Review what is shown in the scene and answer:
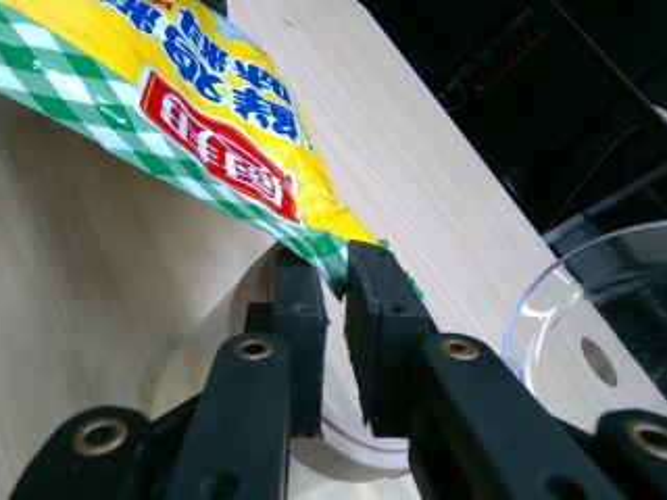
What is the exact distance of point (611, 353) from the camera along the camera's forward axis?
15.7 centimetres

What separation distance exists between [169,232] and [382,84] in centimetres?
37.0

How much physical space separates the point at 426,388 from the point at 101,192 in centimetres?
20.8

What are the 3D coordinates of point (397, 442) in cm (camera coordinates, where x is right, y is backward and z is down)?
(1.7, -12.8, 5.4)

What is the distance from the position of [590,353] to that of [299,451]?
0.104 metres

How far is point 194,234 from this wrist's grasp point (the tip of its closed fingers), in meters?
0.152

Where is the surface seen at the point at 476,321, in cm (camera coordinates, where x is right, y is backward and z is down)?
(11.2, -36.9, 5.7)

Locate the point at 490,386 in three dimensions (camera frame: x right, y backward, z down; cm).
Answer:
(2.2, -6.6, 1.9)

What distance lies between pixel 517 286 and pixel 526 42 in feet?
5.889

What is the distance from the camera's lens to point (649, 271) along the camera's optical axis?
0.495ft

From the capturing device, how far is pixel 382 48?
1.948 ft

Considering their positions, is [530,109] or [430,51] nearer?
[430,51]

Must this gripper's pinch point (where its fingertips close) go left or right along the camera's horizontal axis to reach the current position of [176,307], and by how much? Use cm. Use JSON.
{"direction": "left", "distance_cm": 7.4}

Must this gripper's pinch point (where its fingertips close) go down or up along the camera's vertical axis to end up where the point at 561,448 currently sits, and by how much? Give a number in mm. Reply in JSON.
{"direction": "down", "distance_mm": 17}

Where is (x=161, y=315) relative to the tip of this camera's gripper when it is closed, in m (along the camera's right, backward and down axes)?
(-0.079, -0.094, 0.024)

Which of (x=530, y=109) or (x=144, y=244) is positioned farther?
(x=530, y=109)

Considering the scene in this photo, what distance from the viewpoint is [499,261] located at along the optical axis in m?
0.452

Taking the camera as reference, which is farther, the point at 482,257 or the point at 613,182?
the point at 613,182

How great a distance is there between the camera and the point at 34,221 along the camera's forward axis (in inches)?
7.57

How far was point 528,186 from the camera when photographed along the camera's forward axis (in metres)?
1.933

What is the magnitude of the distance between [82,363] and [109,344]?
14 millimetres

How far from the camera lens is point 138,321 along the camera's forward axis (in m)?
0.198

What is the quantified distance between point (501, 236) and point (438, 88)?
59.34 inches

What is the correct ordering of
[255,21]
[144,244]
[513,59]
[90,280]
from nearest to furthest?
[90,280]
[144,244]
[255,21]
[513,59]

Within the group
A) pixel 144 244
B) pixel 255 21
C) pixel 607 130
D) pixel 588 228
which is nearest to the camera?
pixel 144 244

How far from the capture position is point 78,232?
20.3 centimetres

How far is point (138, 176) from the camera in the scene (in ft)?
0.795
